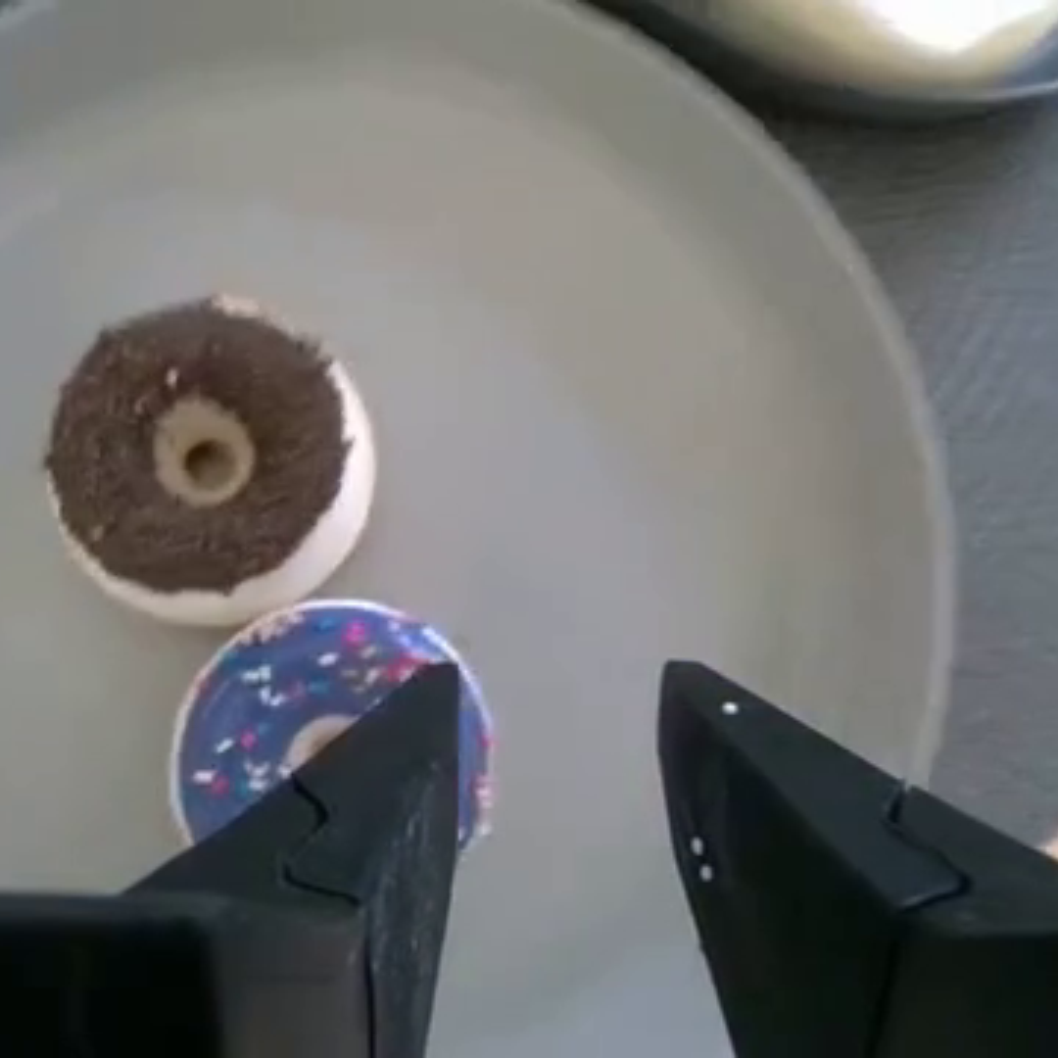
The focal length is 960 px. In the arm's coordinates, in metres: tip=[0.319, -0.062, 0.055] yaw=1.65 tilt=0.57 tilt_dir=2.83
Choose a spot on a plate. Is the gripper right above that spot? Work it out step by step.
Plate: at (451, 174)
Going straight down, the gripper lands at: (425, 703)
Offset right in the image ≈ 0.004 m
Offset up in the image ≈ 0.097 m
Image right, in the arm's axes = (cos(yaw), sin(yaw)) = (cos(1.65), sin(1.65)) = (-0.079, 0.997)
Image up, in the arm's axes = (-sin(yaw), cos(yaw)) = (-0.997, -0.079)
Move = offset right × image right + offset up × image up = 0.004 × (-0.079, 0.997) + 0.097 × (-0.997, -0.079) = (-0.097, -0.004) m
Target = tip + move = (0.319, -0.062) + (-0.097, -0.004) = (0.222, -0.066) m
Distance to move = √((-0.097)² + (-0.004)²) = 0.097 m
Lined up (within 0.02 m)? 0.097 ≥ 0.02, so no
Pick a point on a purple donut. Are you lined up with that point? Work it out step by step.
Purple donut: at (321, 659)
Going straight down, the gripper lands at: (425, 703)
Offset right in the image ≈ -0.020 m
Offset up in the image ≈ 0.006 m
Image right, in the arm's axes = (cos(yaw), sin(yaw)) = (cos(1.65), sin(1.65)) = (-0.079, 0.997)
Image up, in the arm's axes = (-sin(yaw), cos(yaw)) = (-0.997, -0.079)
Move = offset right × image right + offset up × image up = -0.020 × (-0.079, 0.997) + 0.006 × (-0.997, -0.079) = (-0.004, -0.020) m
Target = tip + move = (0.319, -0.062) + (-0.004, -0.020) = (0.315, -0.082) m
Distance to move = √((-0.004)² + (-0.020)²) = 0.02040 m
Lined up (within 0.02 m)? 0.02040 ≥ 0.02, so no
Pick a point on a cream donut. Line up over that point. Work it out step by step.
Cream donut: at (210, 465)
Going straight down, the gripper lands at: (425, 703)
Offset right in the image ≈ -0.037 m
Offset up in the image ≈ 0.034 m
Image right, in the arm's axes = (cos(yaw), sin(yaw)) = (cos(1.65), sin(1.65)) = (-0.079, 0.997)
Image up, in the arm's axes = (-sin(yaw), cos(yaw)) = (-0.997, -0.079)
Move = offset right × image right + offset up × image up = -0.037 × (-0.079, 0.997) + 0.034 × (-0.997, -0.079) = (-0.031, -0.040) m
Target = tip + move = (0.319, -0.062) + (-0.031, -0.040) = (0.288, -0.102) m
Distance to move = √((-0.031)² + (-0.040)²) = 0.051 m
Lined up before the move (within 0.02 m)? 0.051 ≥ 0.02, so no
